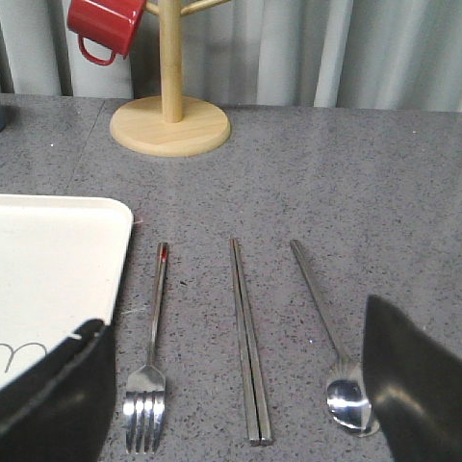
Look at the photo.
Euclidean distance to the spoon located at (347, 401) from fingertips: 8.6 inches
wrist-cam TCP alignment to the fork located at (144, 398): 2.3 inches to the left and 5.4 inches down
lateral correction for the tray located at (25, 269): left
remaining stroke from the fingertips to the fork located at (144, 398): 5.5 inches
TCP to the tray located at (25, 269) along tool axis: 9.7 inches
